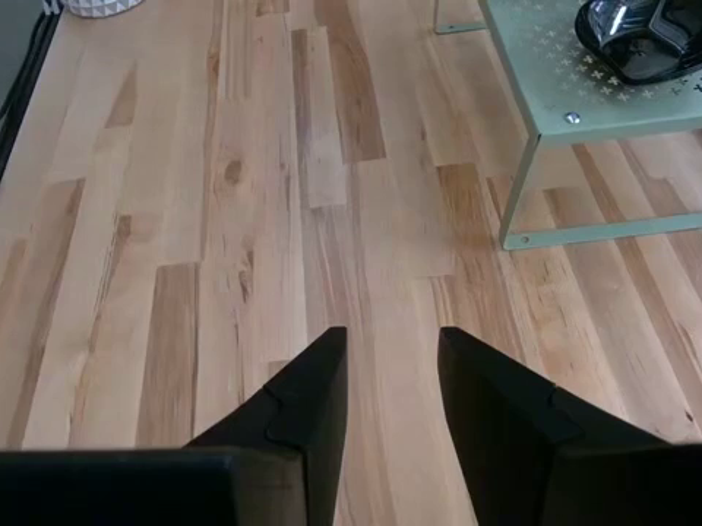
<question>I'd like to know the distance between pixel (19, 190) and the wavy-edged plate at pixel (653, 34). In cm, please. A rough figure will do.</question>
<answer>56 centimetres</answer>
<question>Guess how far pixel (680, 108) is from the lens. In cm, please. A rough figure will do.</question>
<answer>29 centimetres</answer>
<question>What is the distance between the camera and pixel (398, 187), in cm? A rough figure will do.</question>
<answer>44 centimetres</answer>
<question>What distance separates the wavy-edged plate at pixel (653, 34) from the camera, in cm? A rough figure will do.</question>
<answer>29 centimetres</answer>
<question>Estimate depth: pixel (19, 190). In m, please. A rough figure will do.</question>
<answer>0.48 metres</answer>
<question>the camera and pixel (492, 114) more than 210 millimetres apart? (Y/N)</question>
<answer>Y</answer>
